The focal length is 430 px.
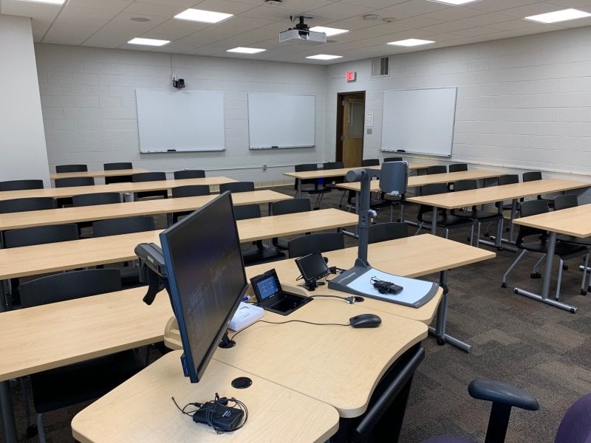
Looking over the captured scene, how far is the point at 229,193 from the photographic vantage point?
1.63 m

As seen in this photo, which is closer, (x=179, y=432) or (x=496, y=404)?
(x=179, y=432)

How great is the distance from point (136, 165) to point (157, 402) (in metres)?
7.95

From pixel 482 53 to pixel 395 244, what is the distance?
217 inches

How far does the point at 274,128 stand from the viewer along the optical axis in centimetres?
988

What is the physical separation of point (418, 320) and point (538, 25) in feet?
18.7

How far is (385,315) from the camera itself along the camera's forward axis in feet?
5.82

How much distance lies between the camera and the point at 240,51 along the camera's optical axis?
8.16 metres

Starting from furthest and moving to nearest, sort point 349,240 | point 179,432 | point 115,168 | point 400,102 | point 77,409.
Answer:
1. point 400,102
2. point 115,168
3. point 349,240
4. point 77,409
5. point 179,432

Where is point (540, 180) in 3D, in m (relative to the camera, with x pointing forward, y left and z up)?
(6.31, -3.59, 0.60)

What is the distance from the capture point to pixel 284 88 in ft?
32.5

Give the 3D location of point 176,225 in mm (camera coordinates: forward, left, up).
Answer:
(1105, 306, -10)

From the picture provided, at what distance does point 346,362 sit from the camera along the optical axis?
1.43 m

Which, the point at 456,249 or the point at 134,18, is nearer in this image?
the point at 456,249

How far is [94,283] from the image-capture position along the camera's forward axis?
2240 mm

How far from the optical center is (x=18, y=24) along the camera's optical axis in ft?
17.8

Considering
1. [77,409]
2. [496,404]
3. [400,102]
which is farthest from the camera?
[400,102]

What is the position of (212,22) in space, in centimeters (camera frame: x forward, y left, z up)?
(572, 111, 265)

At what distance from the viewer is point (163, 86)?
27.8 feet

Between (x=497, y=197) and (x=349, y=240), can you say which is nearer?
(x=497, y=197)

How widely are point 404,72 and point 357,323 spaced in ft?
25.7

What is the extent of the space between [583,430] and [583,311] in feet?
10.6

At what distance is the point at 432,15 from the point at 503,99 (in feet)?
7.81
